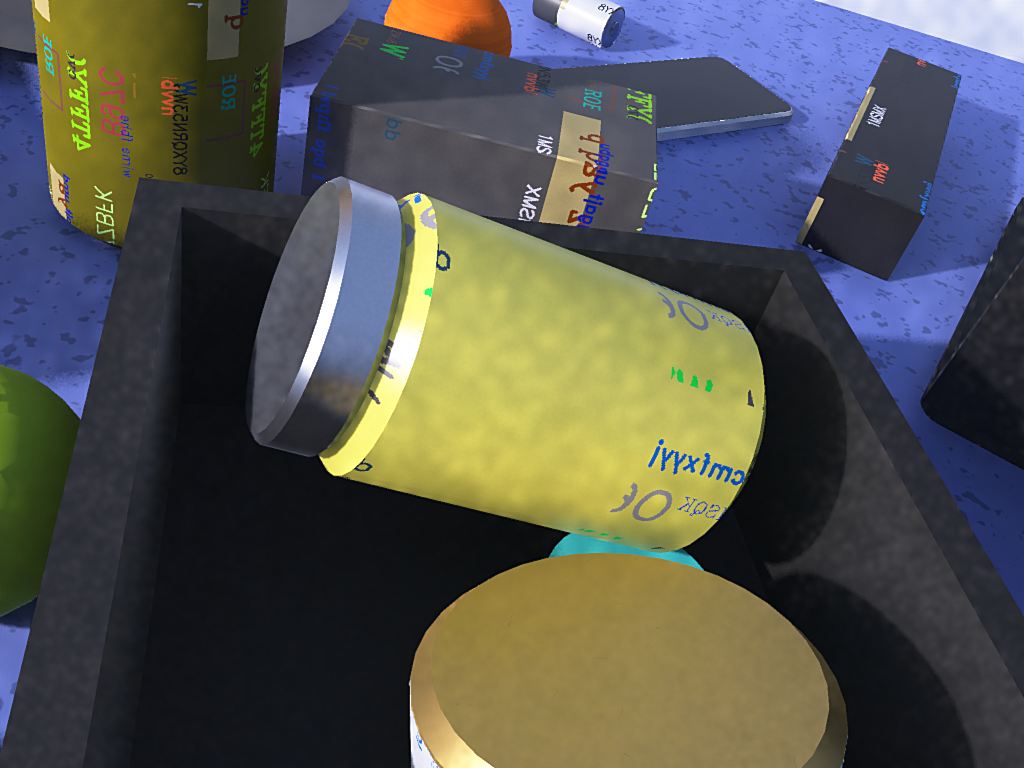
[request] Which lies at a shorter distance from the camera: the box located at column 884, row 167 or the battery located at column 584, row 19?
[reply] The box
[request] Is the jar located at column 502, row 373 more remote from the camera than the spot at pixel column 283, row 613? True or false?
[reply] False
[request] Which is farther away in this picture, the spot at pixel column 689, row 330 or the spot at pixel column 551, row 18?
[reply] The spot at pixel column 551, row 18
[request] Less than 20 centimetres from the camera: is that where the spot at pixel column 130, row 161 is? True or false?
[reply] False
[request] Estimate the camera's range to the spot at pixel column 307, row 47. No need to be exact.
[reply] About 52 centimetres
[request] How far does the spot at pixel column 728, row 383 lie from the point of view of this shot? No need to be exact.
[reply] About 24 centimetres
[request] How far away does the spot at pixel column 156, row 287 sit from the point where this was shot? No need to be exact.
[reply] About 24 centimetres
